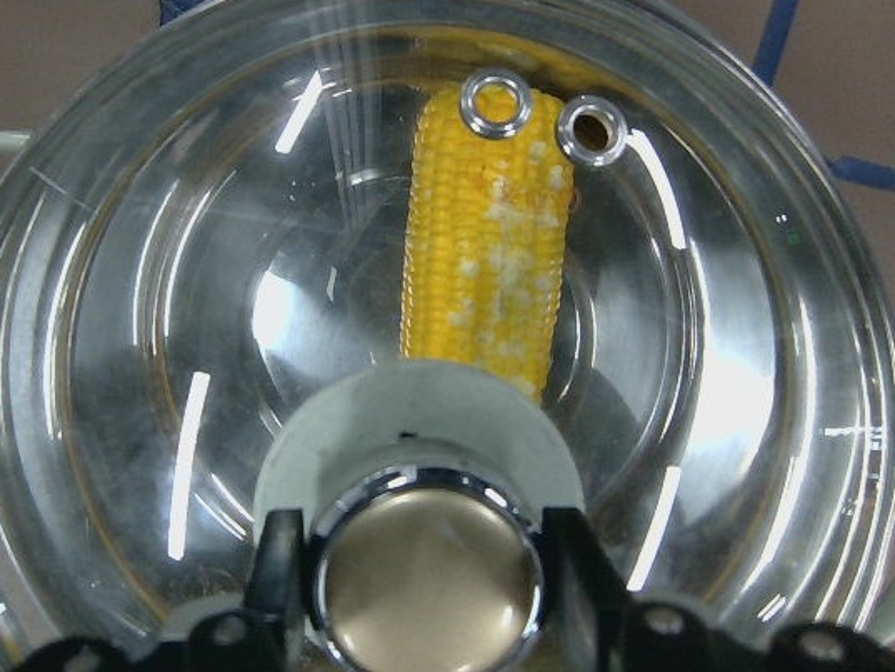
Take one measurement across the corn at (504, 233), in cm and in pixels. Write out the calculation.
Actual span ≈ 5.0 cm
Endpoints: (406, 220), (565, 242)
Span in the image = √((565 - 406)² + (242 - 220)²) = 161 px
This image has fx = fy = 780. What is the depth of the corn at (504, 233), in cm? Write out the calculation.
Depth = focal length · actual span / span in the image = 780 · 5.0 / 161 = 24.2 cm
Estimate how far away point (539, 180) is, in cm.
23.0
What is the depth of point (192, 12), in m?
0.189
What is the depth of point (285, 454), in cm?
16.4
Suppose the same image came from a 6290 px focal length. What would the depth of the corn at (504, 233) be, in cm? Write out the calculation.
Depth = focal length · actual span / span in the image = 6290 · 5.0 / 161 = 195.3 cm
